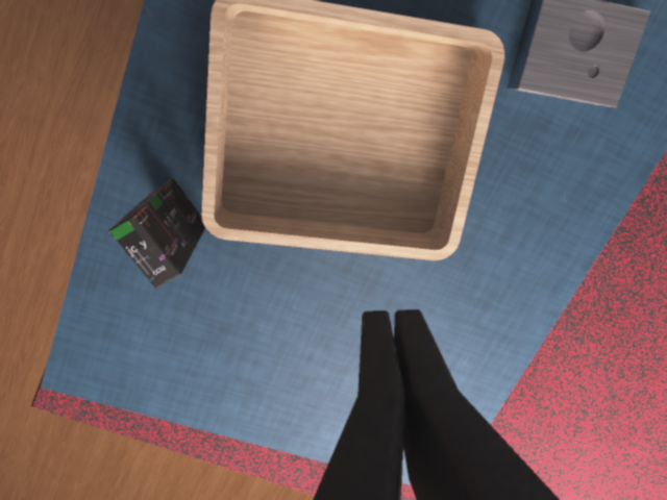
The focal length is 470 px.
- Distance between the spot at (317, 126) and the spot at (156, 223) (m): 0.117 metres
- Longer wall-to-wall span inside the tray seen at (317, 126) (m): 0.147 metres
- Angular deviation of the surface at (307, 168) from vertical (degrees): 90°
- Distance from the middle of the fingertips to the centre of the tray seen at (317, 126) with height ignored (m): 0.022 metres
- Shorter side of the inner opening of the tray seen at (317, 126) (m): 0.123 metres
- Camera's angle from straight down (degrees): 21°
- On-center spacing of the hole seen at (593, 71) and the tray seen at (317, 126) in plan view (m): 0.161 metres
